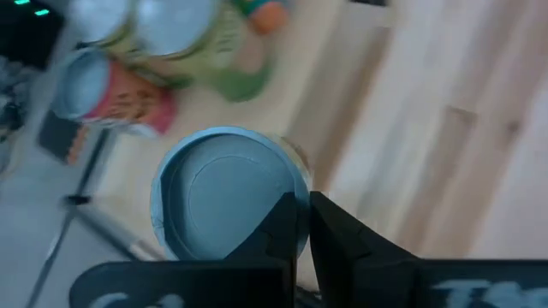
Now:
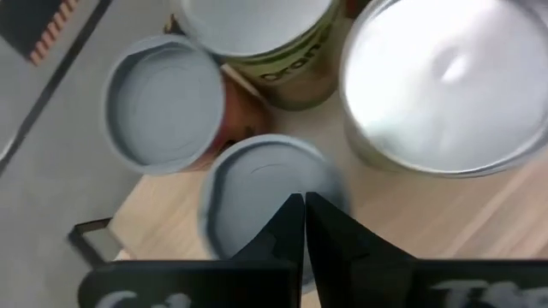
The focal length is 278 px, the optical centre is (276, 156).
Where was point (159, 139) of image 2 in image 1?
[83, 102]
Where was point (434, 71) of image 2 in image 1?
[164, 15]
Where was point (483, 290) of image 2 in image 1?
on the gripper
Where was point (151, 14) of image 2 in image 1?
hidden
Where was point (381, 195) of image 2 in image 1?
[236, 117]
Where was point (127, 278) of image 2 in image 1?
on the gripper
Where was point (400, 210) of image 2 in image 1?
[248, 122]
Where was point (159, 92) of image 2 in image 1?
[81, 80]
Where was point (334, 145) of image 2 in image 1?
[205, 98]
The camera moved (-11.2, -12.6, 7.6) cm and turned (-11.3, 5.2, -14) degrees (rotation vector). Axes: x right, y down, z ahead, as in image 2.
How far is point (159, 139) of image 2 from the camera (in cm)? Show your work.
Match in image 1: (83, 102)
Lens distortion: small
Without the rotation = (83, 102) rotated by (11.3, -5.2, 14) degrees = (54, -21)
Shift in y = -21 - 139 = -160 px
Pixels from centre = -21 - 156 = -177 px
Depth = (focal length * move down - pixels from centre * move ahead) / shift = (278 * (-12.6) - (-177) * 7.6) / (-160) = (-3502.8 - (-1345.2)) / (-160) = -2157.6 / (-160) = 13.5 cm
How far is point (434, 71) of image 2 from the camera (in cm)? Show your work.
Match in image 1: (164, 15)
Lens distortion: small
Without the rotation = (164, 15) rotated by (11.3, -5.2, 14) degrees = (167, -103)
Shift in x = 167 - 434 = -267 px
Pixels from centre = 167 - 276 = -109 px
Depth = (focal length * move right - pixels from centre * move ahead) / shift = (278 * (-11.2) - (-109) * 7.6) / (-267) = (-3113.6 - (-828.4)) / (-267) = -2285.2 / (-267) = 8.6 cm
